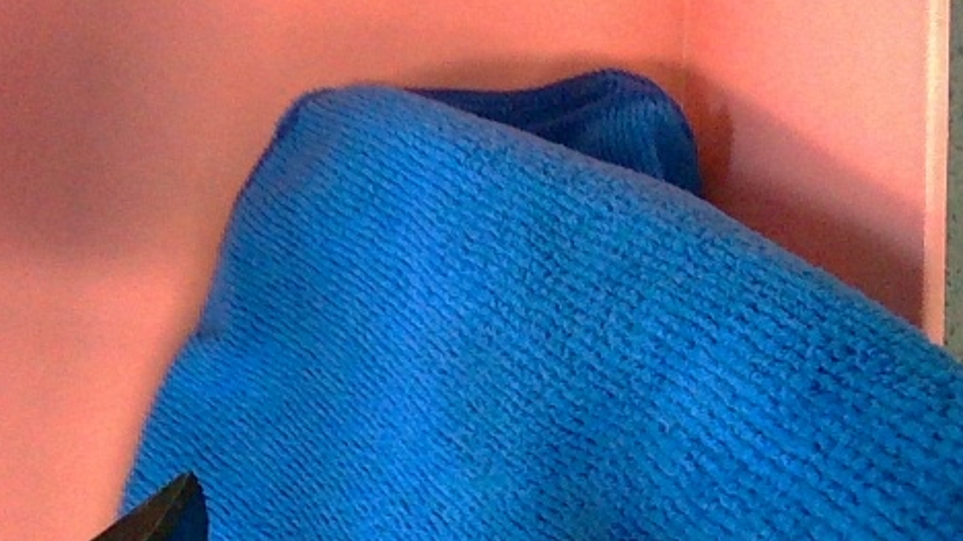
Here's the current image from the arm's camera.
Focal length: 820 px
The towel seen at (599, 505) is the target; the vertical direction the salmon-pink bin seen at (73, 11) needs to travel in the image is down.
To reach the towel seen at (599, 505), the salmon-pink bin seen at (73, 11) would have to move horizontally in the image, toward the right.
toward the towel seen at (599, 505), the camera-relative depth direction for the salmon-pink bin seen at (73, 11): closer
